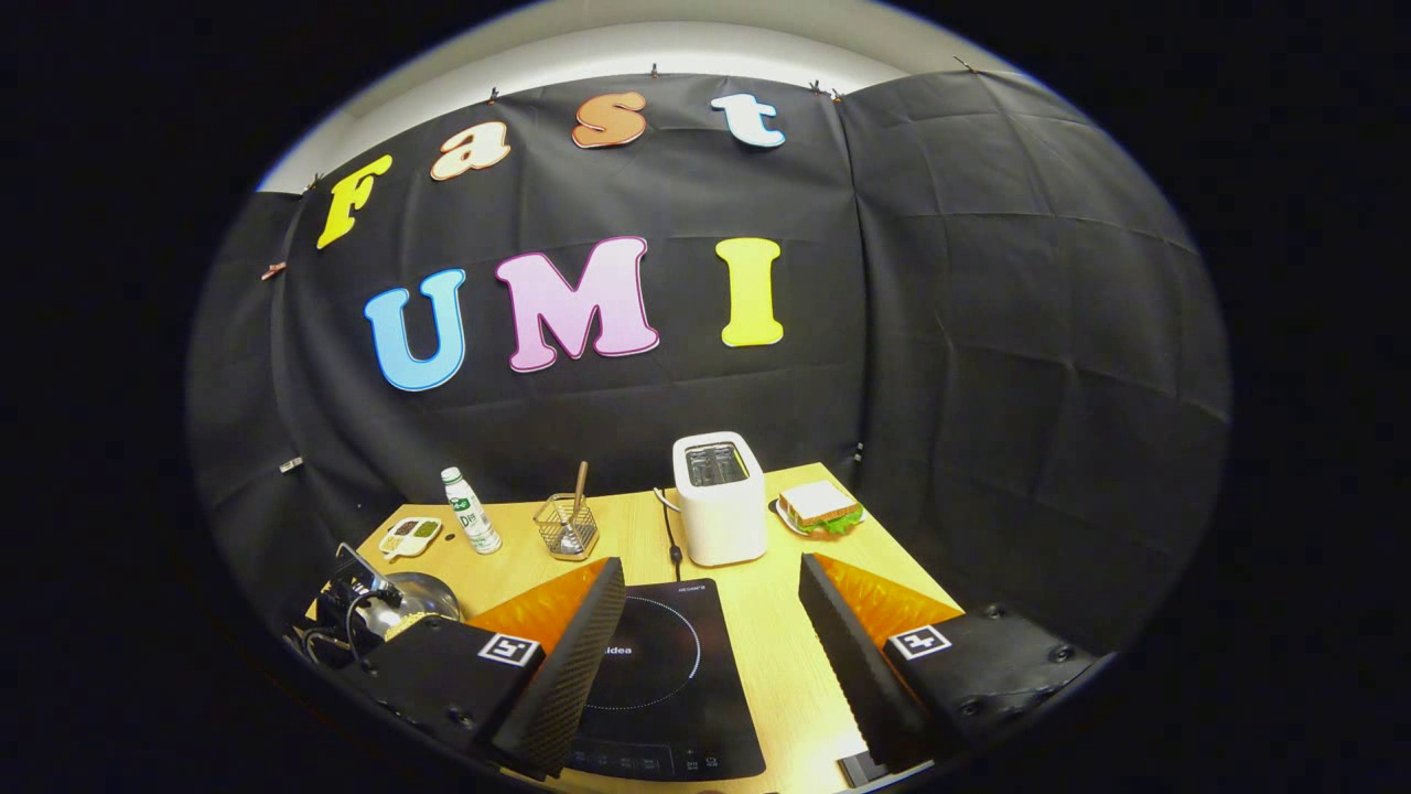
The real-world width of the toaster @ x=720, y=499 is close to 4.8 inches.
